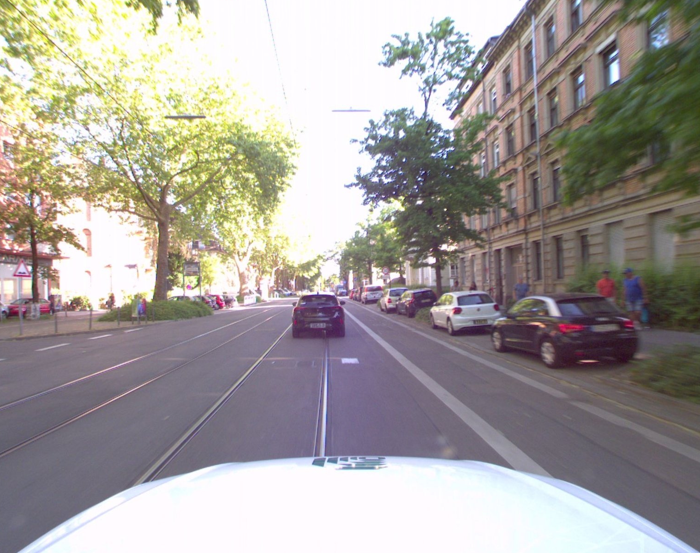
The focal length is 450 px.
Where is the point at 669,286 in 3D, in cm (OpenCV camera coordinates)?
(890, 28, 1258)

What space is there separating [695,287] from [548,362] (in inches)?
232

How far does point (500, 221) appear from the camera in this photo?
27.3 m

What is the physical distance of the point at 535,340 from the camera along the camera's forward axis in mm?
9309

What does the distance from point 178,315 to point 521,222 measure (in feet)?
65.9

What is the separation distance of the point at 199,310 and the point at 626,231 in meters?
24.6

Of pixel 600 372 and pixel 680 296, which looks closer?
pixel 600 372

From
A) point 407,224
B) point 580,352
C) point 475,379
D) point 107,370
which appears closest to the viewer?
point 475,379

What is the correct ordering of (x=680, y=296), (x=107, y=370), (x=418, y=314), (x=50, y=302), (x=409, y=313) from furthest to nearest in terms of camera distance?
(x=50, y=302) > (x=409, y=313) > (x=418, y=314) > (x=680, y=296) > (x=107, y=370)

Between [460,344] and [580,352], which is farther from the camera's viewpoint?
[460,344]

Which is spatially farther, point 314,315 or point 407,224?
point 407,224

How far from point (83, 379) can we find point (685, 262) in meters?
15.4

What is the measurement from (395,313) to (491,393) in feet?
70.9

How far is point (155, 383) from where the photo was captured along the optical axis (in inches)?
302

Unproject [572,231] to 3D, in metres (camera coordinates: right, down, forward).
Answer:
(9.78, -1.93, 19.79)

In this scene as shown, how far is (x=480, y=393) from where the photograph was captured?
669 centimetres

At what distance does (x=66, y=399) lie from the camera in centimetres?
660

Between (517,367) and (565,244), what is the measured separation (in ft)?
43.9

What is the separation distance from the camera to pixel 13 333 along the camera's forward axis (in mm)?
18691

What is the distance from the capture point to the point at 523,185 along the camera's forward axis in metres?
24.1

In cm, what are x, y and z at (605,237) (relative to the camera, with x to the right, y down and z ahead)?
(992, -150, 1753)

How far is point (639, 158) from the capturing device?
283 inches

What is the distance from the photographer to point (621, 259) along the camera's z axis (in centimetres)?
1696
